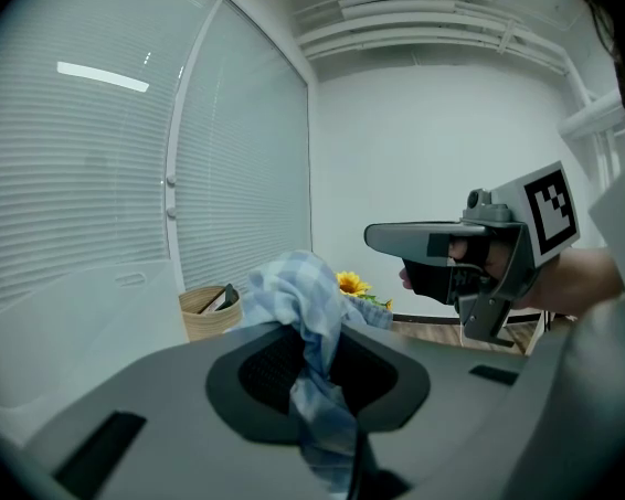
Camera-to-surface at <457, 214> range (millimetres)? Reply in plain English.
Depth: 1067 mm.
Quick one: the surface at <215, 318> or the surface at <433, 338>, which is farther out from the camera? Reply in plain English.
The surface at <433, 338> sits farther back.
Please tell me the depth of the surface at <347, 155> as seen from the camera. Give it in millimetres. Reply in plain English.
1245 mm or so.
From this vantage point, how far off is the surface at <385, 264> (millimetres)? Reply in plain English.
Maybe 1309 mm.
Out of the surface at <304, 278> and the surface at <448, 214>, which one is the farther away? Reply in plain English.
The surface at <448, 214>, by depth.
